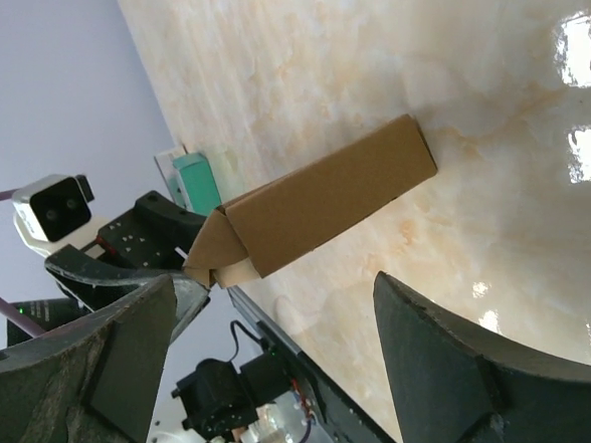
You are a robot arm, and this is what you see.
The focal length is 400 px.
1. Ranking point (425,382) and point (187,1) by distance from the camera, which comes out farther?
point (187,1)
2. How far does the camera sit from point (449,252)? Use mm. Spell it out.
one hundred seventy millimetres
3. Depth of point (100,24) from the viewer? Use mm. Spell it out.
six hundred sixty millimetres
